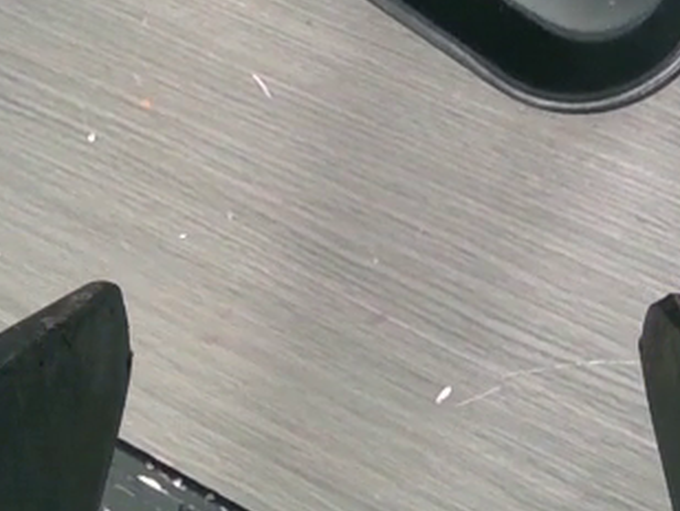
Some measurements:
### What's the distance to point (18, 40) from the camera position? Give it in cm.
approximately 35.4 cm

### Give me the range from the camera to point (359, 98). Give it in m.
approximately 0.306 m

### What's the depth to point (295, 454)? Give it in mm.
approximately 379 mm

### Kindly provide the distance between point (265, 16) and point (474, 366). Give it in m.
approximately 0.137 m

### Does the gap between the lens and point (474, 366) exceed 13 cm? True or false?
true

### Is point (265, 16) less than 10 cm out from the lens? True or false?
false

